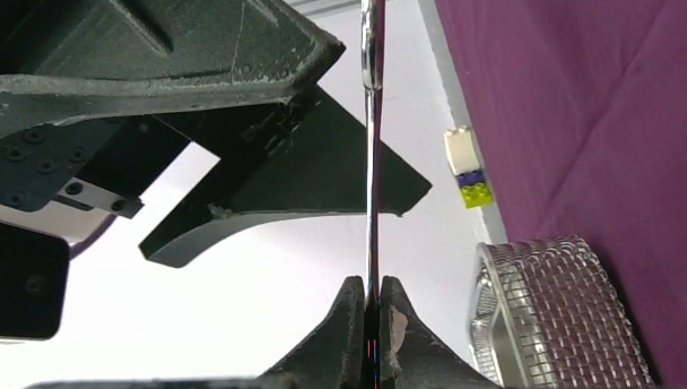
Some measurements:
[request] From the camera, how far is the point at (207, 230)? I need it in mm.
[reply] 200 millimeters
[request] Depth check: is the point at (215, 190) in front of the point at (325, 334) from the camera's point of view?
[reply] no
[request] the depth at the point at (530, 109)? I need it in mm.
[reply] 339 millimeters
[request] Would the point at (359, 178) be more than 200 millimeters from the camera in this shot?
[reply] no
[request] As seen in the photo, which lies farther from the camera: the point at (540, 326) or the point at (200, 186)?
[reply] the point at (540, 326)
